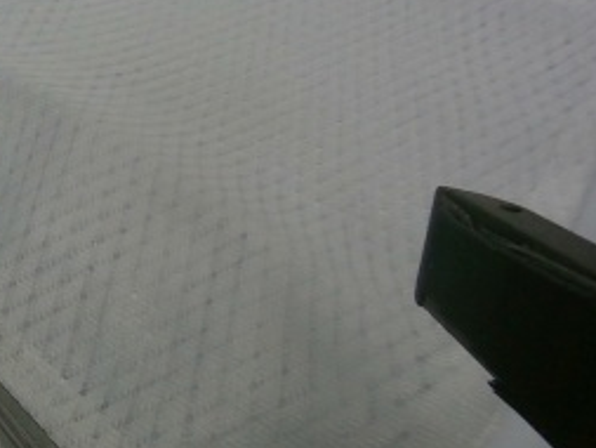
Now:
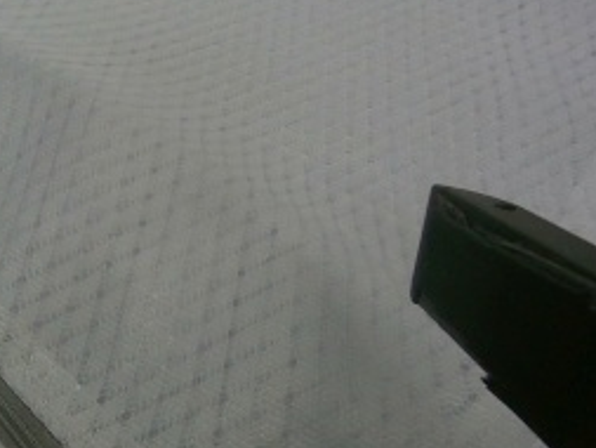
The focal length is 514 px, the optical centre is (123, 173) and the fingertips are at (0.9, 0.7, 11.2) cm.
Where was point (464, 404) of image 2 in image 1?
[418, 391]
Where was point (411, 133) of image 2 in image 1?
[378, 144]
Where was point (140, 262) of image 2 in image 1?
[120, 266]
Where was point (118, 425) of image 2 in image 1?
[98, 414]
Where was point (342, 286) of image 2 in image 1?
[306, 285]
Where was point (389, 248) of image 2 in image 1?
[355, 250]
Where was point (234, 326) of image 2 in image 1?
[206, 323]
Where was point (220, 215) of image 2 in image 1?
[194, 222]
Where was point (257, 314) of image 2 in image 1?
[227, 312]
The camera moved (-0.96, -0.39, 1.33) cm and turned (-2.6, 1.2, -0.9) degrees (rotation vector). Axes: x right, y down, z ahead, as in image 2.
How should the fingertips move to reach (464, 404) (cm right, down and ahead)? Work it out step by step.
Same point in image 1: (418, 391)
Lens distortion: small
Corrected for the turn = (418, 391) rotated by (2.6, -1.2, 0.9) degrees = (396, 366)
Shift in x = 396 − 464 = -68 px
Pixels from centre = 396 − 123 = 273 px
Depth = (focal length × move right − pixels from centre × move ahead) ÷ shift = (514 × (-0.96) − 273 × 1.33) ÷ (-68) = (-493.44 − 363.09) ÷ (-68) = -856.53 ÷ (-68) = 12.6 cm
Right of the camera = (x − centre x) × depth ÷ focal length = (464 − 123) × 12.6 ÷ 514 = 8.4 cm
Down from the camera = (y − centre y) × depth ÷ focal length = (404 − 173) × 12.6 ÷ 514 = 5.7 cm
Offset = (right, down, depth) − fingertips = (8.4, 5.7, 12.6) − (0.9, 0.7, 11.2) = (7.5, 5.0, 1.4) cm
Between the fingers? no
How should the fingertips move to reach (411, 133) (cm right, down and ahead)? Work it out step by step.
Same point in image 1: (378, 144)
Lens distortion: small
Corrected for the turn = (378, 144) rotated by (2.6, -1.2, 0.9) degrees = (366, 125)
Shift in x = 366 − 411 = -45 px
Pixels from centre = 366 − 123 = 243 px
Depth = (focal length × move right − pixels from centre × move ahead) ÷ shift = (514 × (-0.96) − 243 × 1.33) ÷ (-45) = (-493.44 − 323.19) ÷ (-45) = -816.63 ÷ (-45) = 18.1 cm
Right of the camera = (x − centre x) × depth ÷ focal length = (411 − 123) × 18.1 ÷ 514 = 10.1 cm
Down from the camera = (y − centre y) × depth ÷ focal length = (133 − 173) × 18.1 ÷ 514 = -1.4 cm
Offset = (right, down, depth) − fingertips = (10.1, -1.4, 18.1) − (0.9, 0.7, 11.2) = (9.2, -2.1, 6.9) cm
Between the fingers? no
